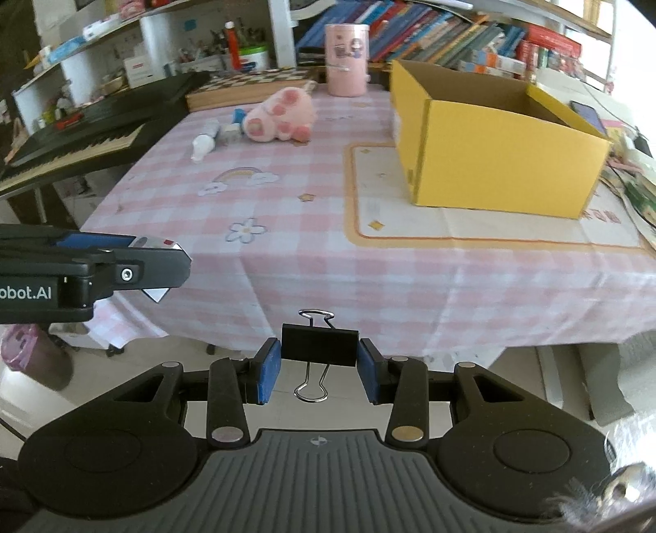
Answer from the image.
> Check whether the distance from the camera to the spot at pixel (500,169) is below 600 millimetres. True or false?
True.
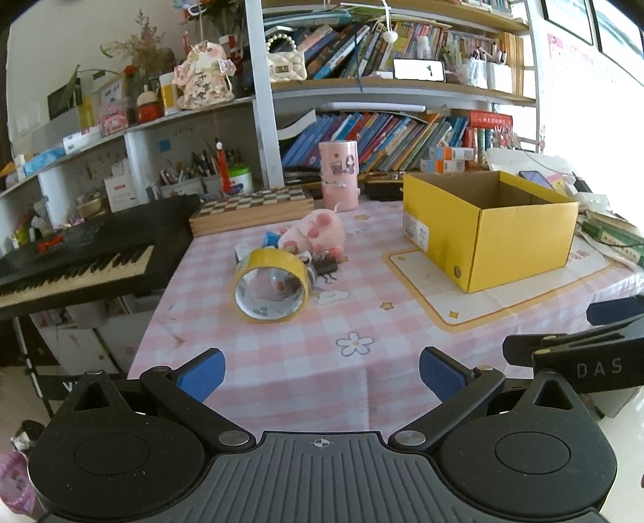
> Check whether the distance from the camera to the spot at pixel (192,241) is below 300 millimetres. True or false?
False.
